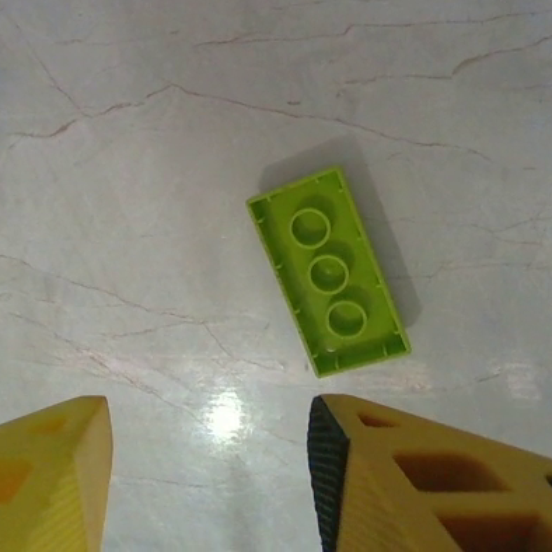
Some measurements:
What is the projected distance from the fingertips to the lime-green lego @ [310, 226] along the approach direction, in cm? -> 9.1
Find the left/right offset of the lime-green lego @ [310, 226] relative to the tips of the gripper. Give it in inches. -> right 1.3
